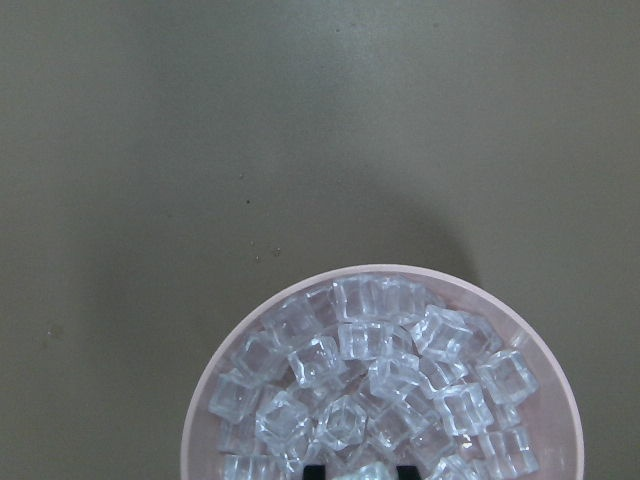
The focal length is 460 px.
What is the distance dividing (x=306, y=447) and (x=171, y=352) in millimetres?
118

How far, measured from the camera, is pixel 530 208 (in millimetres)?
322

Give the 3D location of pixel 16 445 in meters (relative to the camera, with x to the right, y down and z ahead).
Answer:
(-0.218, 0.148, 0.328)

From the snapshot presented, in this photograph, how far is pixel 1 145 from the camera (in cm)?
31.6

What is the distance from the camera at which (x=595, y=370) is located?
1.079 feet

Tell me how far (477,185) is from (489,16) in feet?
0.377

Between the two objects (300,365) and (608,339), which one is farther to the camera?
(608,339)

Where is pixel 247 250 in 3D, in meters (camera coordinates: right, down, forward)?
(-0.051, 0.008, 0.322)

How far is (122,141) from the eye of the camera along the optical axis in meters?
0.317

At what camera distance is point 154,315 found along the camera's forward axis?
32.4cm

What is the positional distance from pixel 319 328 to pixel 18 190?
232mm

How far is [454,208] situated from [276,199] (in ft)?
0.407

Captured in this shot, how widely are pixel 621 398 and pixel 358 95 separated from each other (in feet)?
0.936

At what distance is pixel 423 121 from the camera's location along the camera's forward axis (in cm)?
31.8

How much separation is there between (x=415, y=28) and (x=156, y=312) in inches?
10.45

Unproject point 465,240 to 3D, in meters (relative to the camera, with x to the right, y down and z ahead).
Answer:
(0.101, 0.001, 0.324)

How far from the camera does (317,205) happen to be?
0.321m

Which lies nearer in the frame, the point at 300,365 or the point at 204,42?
the point at 300,365

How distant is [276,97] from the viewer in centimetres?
31.7

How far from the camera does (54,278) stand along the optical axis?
1.057ft

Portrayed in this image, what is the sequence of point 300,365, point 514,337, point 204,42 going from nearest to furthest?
point 514,337
point 300,365
point 204,42

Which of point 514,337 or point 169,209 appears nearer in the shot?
point 514,337

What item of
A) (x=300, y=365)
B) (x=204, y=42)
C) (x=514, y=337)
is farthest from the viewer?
(x=204, y=42)
